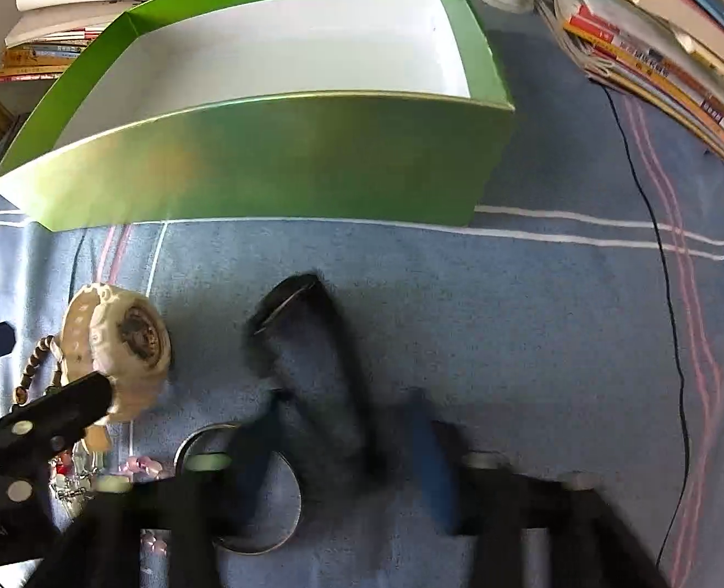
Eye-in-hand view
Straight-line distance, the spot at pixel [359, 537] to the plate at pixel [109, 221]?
I don't see any plate in this image.
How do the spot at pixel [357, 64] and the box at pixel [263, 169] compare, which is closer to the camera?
The box at pixel [263, 169].
